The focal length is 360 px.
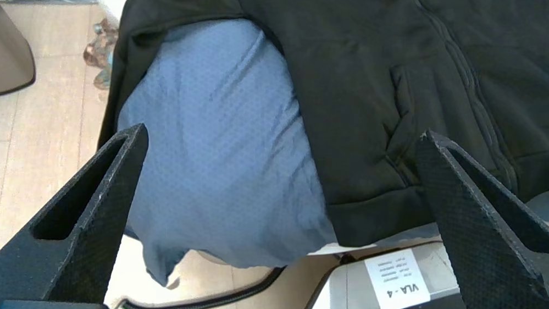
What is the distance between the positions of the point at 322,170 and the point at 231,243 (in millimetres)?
148

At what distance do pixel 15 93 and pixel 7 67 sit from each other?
154mm

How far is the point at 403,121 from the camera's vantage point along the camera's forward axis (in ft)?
1.29

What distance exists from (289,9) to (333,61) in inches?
3.36

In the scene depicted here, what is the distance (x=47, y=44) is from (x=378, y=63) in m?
1.26

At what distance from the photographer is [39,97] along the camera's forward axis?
1130 mm

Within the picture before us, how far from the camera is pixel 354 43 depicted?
421 mm

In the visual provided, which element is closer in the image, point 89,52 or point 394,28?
point 394,28

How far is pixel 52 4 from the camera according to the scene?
4.189ft

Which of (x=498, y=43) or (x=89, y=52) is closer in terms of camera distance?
(x=498, y=43)

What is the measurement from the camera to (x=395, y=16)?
17.63 inches

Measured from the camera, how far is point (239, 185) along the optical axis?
0.39 meters

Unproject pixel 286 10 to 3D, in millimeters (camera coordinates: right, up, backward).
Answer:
(13, 172, -425)

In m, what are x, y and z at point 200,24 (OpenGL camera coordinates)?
(-0.086, 0.152, -0.409)

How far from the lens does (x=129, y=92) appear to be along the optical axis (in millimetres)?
399

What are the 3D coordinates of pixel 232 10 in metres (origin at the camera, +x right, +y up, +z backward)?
(-0.050, 0.172, -0.420)

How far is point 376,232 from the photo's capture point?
0.40 metres

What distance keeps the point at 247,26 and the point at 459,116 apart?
0.852 ft

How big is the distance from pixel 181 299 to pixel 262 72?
29.54 inches

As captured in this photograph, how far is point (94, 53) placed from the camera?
1183 millimetres

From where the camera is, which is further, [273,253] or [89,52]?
[89,52]
